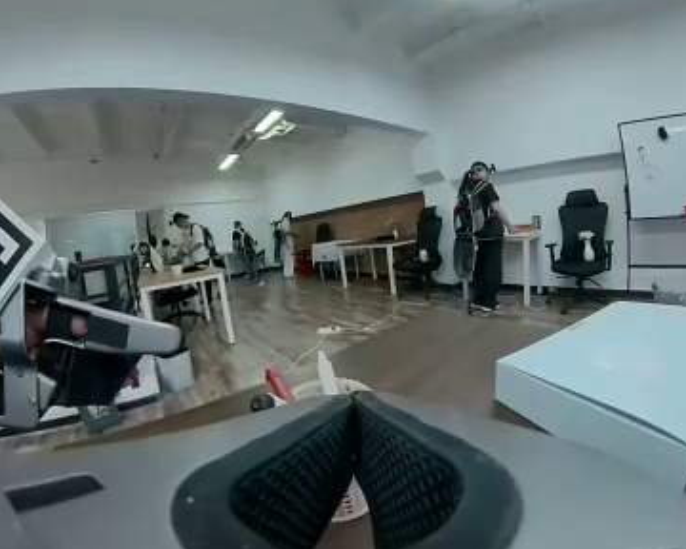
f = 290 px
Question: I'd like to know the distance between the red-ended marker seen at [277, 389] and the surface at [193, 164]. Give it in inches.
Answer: roughly 263.6 inches

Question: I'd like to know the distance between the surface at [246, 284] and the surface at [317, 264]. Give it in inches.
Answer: roughly 61.8 inches

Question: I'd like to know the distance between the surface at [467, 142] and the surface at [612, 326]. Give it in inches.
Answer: roughly 140.4 inches

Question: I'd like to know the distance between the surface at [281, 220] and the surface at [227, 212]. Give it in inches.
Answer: roughly 46.3 inches

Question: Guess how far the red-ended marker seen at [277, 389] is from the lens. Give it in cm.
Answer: roughly 24.9 centimeters

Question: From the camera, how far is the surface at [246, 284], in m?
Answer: roughly 6.003 meters

